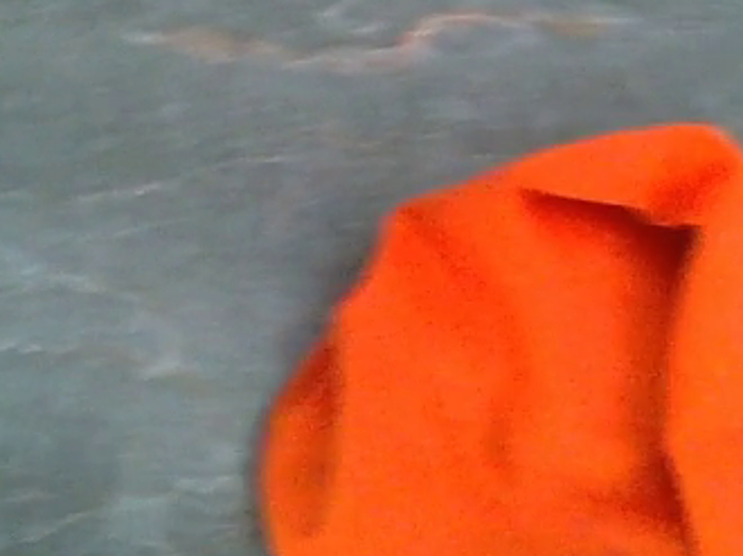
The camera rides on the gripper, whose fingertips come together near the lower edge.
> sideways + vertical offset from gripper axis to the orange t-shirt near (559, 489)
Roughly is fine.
The gripper should go 5 centimetres to the right and 11 centimetres down.
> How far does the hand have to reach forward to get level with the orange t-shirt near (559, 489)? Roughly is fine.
Approximately 13 centimetres.
